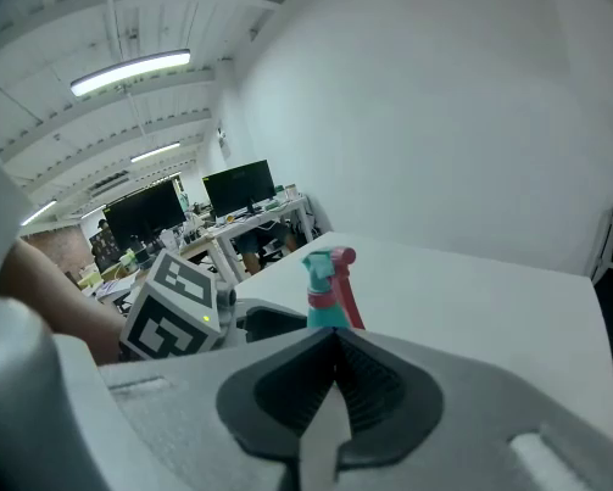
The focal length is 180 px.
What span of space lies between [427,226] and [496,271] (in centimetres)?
86.2

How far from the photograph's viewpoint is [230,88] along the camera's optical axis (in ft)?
6.49

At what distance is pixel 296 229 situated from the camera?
1.97 m

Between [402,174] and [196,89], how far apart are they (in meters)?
3.55

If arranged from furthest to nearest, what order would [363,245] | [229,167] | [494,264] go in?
[229,167], [363,245], [494,264]

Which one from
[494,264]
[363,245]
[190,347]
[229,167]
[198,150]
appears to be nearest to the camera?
[190,347]

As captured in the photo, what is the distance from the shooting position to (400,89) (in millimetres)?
728

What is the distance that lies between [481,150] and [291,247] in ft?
6.06

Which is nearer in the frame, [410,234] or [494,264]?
[494,264]

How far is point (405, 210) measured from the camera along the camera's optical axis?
1.10 metres

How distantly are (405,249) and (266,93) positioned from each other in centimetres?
211.9

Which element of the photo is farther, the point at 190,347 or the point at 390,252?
the point at 390,252

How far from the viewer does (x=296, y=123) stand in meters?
1.50

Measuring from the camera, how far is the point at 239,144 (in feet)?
7.46

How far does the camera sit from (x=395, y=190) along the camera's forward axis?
42.88 inches

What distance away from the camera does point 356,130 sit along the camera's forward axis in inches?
42.89

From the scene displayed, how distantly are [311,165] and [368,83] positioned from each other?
872 millimetres

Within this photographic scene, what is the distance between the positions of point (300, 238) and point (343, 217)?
22.47 inches

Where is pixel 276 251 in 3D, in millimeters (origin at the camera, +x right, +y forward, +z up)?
(-408, 2468, -83)

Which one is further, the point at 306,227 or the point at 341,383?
the point at 306,227

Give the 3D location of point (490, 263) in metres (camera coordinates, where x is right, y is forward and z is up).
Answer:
(0.408, 0.289, -0.049)

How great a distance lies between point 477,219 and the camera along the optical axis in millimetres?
734

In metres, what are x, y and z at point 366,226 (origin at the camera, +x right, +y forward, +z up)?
(0.493, 1.453, 0.160)
